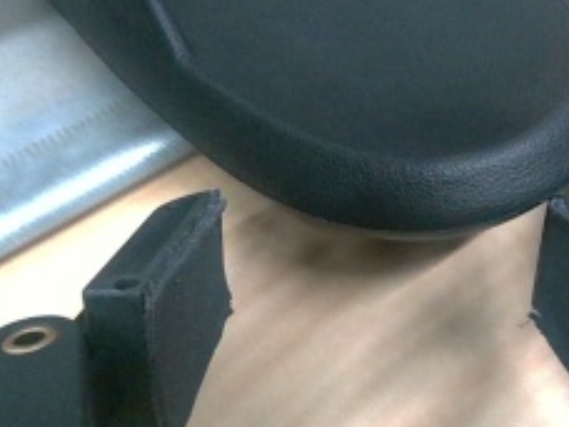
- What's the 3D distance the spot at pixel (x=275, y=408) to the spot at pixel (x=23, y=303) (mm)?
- I'd say 67 millimetres.
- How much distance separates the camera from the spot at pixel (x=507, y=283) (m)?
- Around 0.122 metres.
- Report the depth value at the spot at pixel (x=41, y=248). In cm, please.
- It's about 14.3 centimetres away.
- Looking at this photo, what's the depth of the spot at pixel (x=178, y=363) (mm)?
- About 77 millimetres.
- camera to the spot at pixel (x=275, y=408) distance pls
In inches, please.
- It's about 4.5 inches away.
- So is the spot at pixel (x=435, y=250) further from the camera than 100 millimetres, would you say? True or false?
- true
